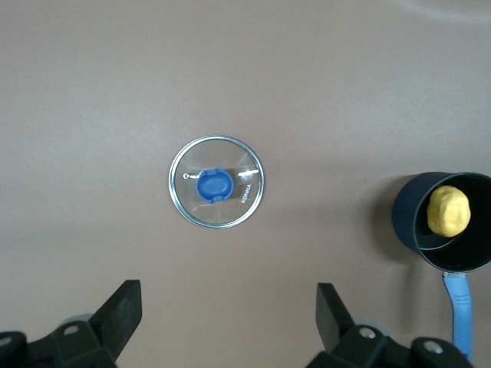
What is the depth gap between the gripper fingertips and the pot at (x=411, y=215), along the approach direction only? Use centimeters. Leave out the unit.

33.8

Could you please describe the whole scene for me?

A clear round lid with a blue knob lies on a plain, light-coloured surface. To its right is a dark blue pot with a lighter blue handle, holding a lumpy yellow object. Two black gripper fingers reach in from the bottom of the view.

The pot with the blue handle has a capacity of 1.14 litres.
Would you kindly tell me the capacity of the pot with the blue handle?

The pot has a capacity of 1.14 litres.

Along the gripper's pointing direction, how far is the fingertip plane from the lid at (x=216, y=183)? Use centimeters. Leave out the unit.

32.8

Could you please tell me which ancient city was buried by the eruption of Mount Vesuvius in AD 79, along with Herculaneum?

Pompeii

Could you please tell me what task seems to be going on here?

The robot seems to be handling a pot and its lid, perhaps to cover the pot.

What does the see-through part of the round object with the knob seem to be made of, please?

Clear glass

